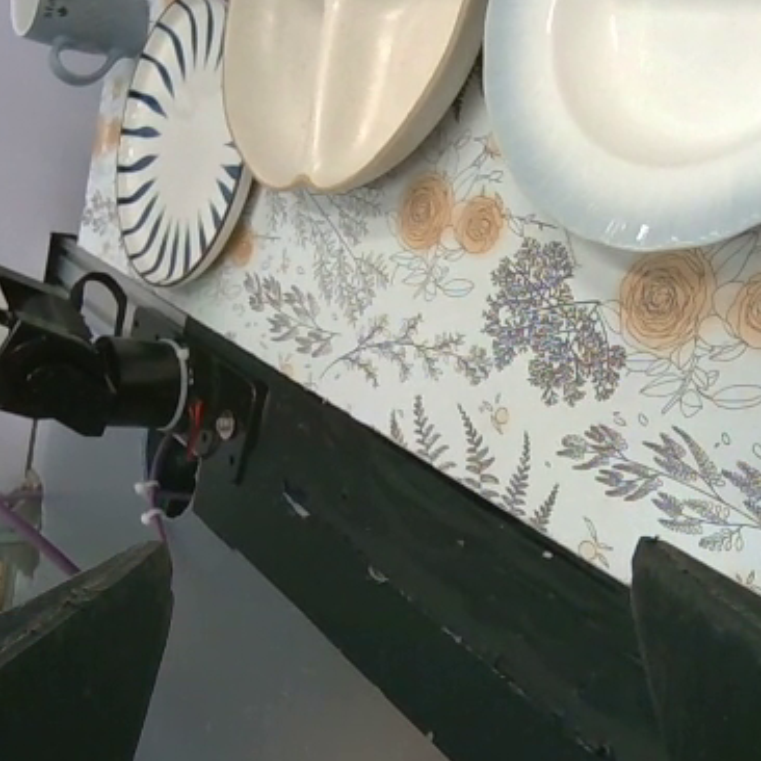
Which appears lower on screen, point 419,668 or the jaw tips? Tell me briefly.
In the shot, point 419,668 appears lower than the jaw tips.

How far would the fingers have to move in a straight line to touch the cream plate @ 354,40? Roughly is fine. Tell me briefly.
Measured at the fingertips, my distance to the cream plate @ 354,40 is 34 centimeters.

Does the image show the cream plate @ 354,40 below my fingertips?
No.

